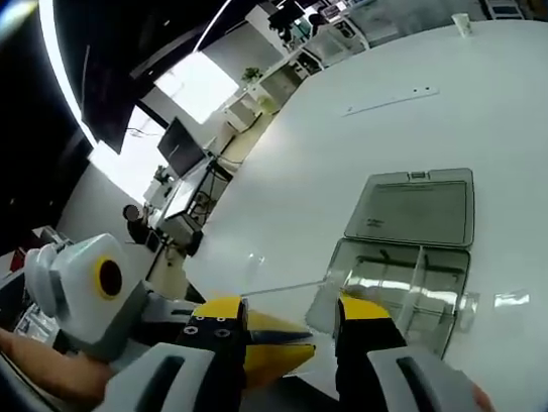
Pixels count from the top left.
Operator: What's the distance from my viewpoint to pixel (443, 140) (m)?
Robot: 0.255
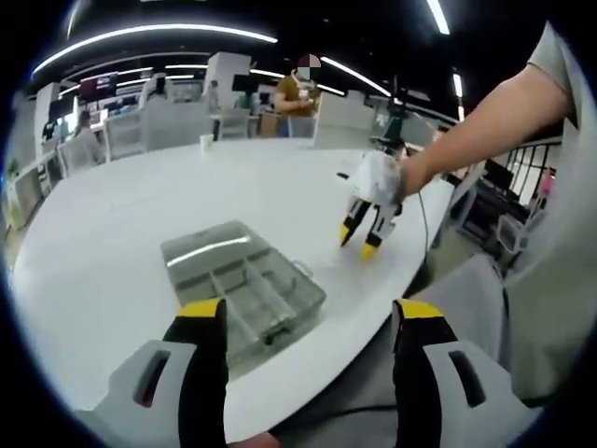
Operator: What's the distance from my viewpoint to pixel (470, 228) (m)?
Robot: 2.162
